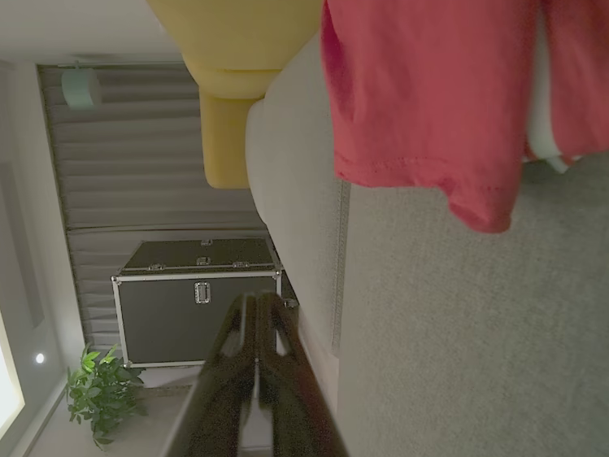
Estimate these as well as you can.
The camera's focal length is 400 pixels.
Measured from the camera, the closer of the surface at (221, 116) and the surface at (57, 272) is the surface at (221, 116).
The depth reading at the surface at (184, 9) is seventy-one centimetres.
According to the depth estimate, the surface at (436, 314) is twenty-two centimetres from the camera.
